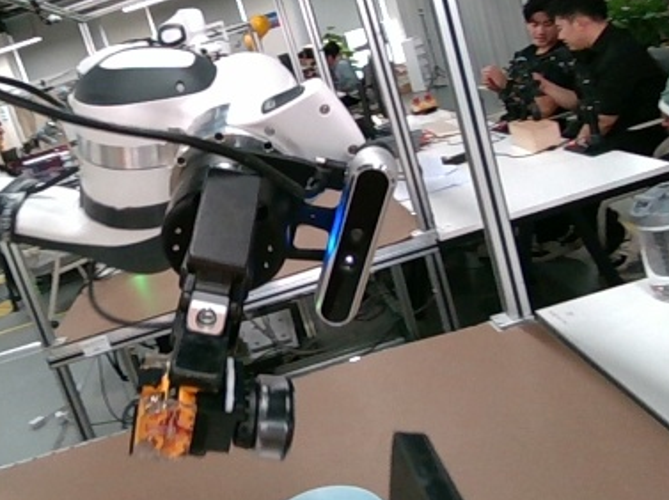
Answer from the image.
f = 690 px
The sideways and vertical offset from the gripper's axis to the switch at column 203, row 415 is 0.4 inches left and 4.3 inches down.
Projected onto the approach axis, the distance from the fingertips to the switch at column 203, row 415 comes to 10.1 inches.
